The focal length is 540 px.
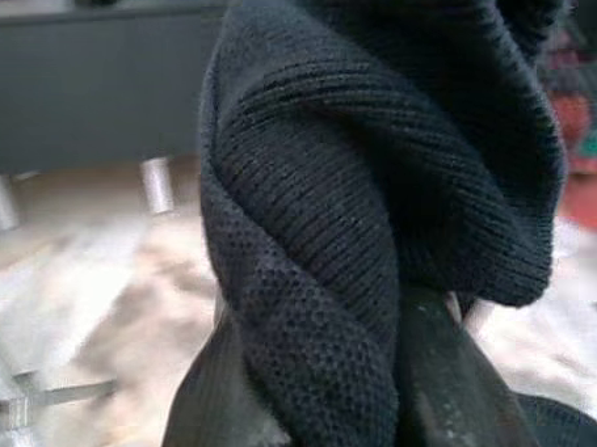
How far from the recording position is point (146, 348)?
3.398 ft

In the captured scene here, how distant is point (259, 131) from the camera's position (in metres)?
0.063

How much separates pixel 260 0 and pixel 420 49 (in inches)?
1.01

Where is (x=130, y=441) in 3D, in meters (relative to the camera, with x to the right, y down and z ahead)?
(-0.284, 0.368, 0.884)

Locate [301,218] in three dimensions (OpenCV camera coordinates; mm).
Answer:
(0, -1, 59)

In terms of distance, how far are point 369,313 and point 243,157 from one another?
23 millimetres

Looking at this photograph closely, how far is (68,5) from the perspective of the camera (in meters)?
0.983

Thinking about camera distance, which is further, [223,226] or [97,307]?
[97,307]

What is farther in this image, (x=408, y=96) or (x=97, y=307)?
(x=97, y=307)

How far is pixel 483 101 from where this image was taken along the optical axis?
0.219ft

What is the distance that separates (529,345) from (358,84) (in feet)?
3.649

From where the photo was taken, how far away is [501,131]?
0.068 meters

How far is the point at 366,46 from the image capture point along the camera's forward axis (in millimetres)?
67

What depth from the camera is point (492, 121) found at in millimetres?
68

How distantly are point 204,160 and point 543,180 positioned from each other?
45 mm

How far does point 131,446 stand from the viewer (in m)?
0.876

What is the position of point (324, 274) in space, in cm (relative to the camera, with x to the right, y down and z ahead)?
(0.3, 0.6, 5.8)

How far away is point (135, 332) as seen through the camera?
106.4cm

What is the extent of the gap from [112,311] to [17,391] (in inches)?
18.21

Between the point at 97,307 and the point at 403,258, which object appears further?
the point at 97,307
